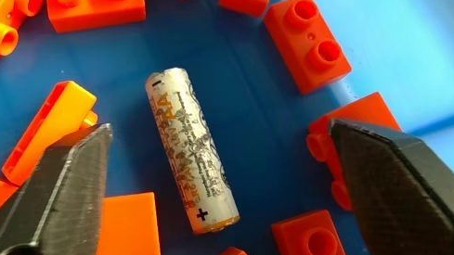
Find the depth of the battery. I need it in cm. 10 cm
